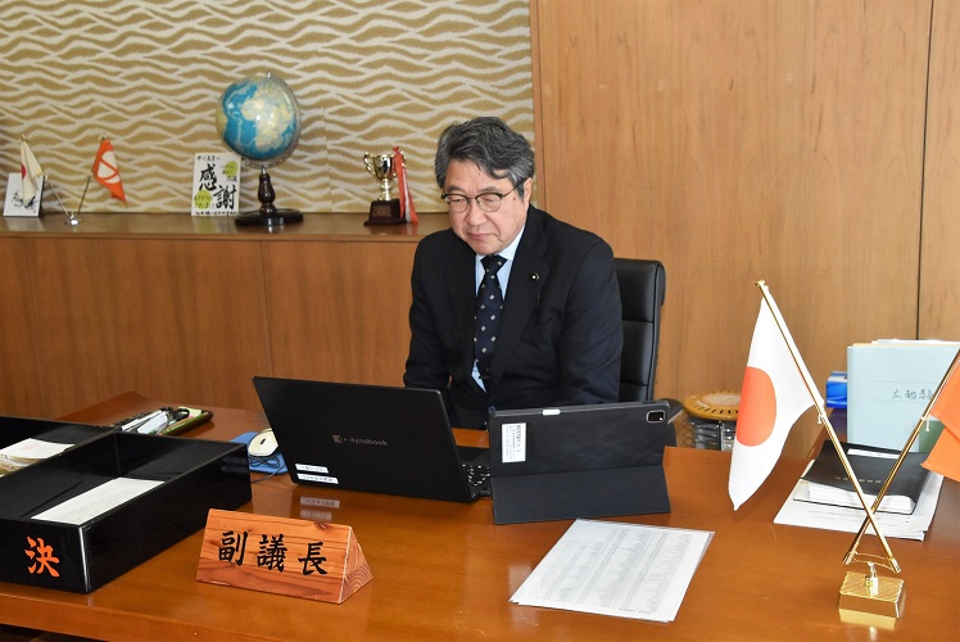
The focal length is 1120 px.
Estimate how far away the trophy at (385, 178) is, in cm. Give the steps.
Endpoints: (382, 153), (385, 226)
Physical size ≈ 23.0 cm
Size in the image = √((385 - 382)² + (226 - 153)²) = 73 px
Depth = focal length × physical size / size in the image = 1120 × 23.0 / 73 = 352.9 cm
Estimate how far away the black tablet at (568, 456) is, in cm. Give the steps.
Endpoints: (489, 469), (664, 457)
Physical size ≈ 27.8 cm
Size in the image = √((664 - 489)² + (469 - 457)²) = 175 px
Depth = focal length × physical size / size in the image = 1120 × 27.8 / 175 = 177.9 cm
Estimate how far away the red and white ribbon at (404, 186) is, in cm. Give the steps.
Endpoints: (394, 147), (411, 224)
Physical size ≈ 24.5 cm
Size in the image = √((411 - 394)² + (224 - 147)²) = 79 px
Depth = focal length × physical size / size in the image = 1120 × 24.5 / 79 = 347.3 cm
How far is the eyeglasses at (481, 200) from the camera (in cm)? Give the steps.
Endpoints: (441, 196), (510, 194)
Physical size ≈ 14.1 cm
Size in the image = √((510 - 441)² + (196 - 194)²) = 69 px
Depth = focal length × physical size / size in the image = 1120 × 14.1 / 69 = 228.9 cm
